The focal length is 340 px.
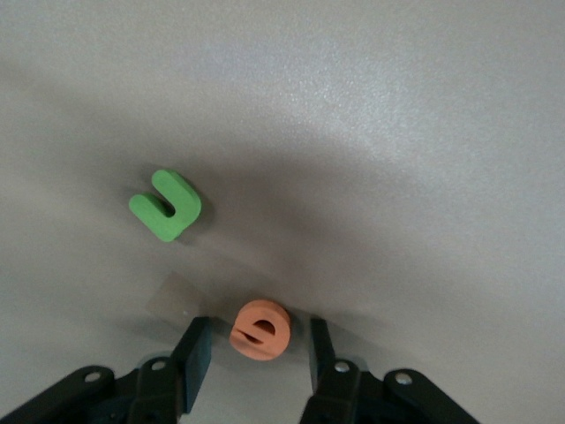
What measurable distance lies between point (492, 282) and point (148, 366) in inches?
5.58

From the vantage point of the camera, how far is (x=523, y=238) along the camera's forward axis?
14.3 cm

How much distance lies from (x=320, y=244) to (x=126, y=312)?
9.5 cm

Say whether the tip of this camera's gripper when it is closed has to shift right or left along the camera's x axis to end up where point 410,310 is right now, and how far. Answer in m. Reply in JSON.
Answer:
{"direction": "right", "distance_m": 0.066}

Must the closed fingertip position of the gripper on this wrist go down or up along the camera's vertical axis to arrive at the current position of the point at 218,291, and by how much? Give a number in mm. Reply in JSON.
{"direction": "up", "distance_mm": 25}

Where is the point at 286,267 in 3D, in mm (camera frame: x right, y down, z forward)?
(1, 24, 150)

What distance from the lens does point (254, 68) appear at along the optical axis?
135 millimetres

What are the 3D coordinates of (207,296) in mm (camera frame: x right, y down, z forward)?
(-35, 37, 154)

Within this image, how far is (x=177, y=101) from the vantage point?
139 mm

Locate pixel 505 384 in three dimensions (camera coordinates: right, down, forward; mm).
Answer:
(102, 79, 156)

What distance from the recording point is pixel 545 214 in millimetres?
141

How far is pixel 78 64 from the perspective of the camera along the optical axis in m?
0.137

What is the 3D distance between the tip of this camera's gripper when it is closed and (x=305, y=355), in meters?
0.022

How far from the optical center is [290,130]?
0.456 feet

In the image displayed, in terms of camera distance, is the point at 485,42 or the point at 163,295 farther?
the point at 163,295

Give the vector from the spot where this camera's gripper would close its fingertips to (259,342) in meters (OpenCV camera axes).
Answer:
(-0.001, -0.003, -0.013)

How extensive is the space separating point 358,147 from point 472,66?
5.3 centimetres

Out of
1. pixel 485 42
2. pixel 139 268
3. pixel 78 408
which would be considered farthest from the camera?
pixel 139 268

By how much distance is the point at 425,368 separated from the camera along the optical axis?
0.156 meters

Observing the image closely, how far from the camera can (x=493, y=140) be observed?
136 mm

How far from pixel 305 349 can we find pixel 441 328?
6.2 centimetres

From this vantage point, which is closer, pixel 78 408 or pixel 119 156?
pixel 78 408

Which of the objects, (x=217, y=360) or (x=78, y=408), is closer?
(x=78, y=408)

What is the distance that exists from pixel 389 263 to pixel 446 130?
0.195ft

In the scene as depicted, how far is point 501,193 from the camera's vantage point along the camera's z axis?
5.52 inches

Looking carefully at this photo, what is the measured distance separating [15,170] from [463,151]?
7.46 inches

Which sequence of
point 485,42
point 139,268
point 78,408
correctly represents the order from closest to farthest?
point 78,408 → point 485,42 → point 139,268
